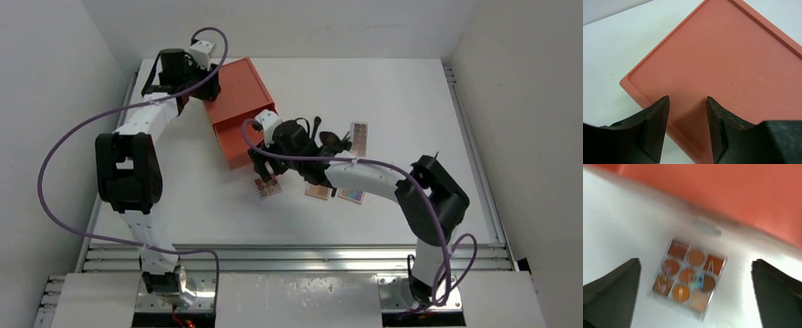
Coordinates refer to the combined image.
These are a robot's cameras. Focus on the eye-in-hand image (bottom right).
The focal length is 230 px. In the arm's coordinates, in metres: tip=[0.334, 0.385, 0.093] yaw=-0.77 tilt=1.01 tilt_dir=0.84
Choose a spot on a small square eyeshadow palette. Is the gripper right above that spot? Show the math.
Small square eyeshadow palette: pixel (688, 277)
Going straight down, the gripper lands at: (703, 264)
Error right in the image ~ -0.015 m
Error up in the image ~ -0.013 m
Image right, in the arm's axes = (cos(yaw), sin(yaw)) = (cos(-0.77), sin(-0.77)) = (0.718, -0.696)
Image up, in the arm's axes = (-sin(yaw), cos(yaw)) = (0.696, 0.718)
Move = error right * image right + error up * image up = -0.015 * (0.718, -0.696) + (-0.013) * (0.696, 0.718) = (-0.020, 0.001) m
New position = tip + move = (0.334, 0.385) + (-0.020, 0.001) = (0.314, 0.386) m
Distance to move = sqrt((-0.020)**2 + 0.001**2) = 0.02002 m
Lined up (within 0.02 m)? 0.02002 >= 0.02, so no
